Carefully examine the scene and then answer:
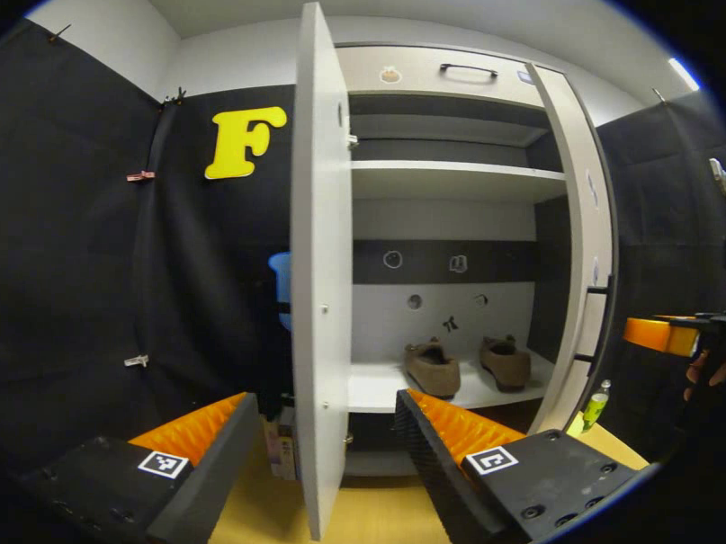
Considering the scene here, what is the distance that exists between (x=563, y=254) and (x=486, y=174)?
0.292 metres

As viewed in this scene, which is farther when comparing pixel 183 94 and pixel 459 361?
pixel 183 94

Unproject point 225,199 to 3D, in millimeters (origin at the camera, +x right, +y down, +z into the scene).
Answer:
(-474, -288, 887)

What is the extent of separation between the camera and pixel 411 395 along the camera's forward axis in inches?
5.67

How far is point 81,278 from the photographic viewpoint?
51.9 centimetres

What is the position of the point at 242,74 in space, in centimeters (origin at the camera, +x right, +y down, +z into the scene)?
(-48.0, -96.2, 86.7)

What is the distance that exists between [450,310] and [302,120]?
0.633m

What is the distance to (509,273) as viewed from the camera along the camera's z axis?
0.690 metres

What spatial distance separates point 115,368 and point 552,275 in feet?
4.230

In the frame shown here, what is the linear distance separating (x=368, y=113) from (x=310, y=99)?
0.444 metres

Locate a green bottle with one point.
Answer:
(595, 405)

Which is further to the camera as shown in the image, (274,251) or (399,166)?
(274,251)

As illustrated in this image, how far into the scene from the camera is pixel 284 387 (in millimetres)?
972

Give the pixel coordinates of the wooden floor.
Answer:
(370, 528)

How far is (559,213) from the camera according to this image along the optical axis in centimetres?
55.2

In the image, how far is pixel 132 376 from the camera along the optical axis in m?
0.687

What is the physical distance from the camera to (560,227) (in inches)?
21.65

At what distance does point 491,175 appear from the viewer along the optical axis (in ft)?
1.546

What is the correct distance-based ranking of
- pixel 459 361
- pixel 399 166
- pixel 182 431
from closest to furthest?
pixel 182 431, pixel 399 166, pixel 459 361
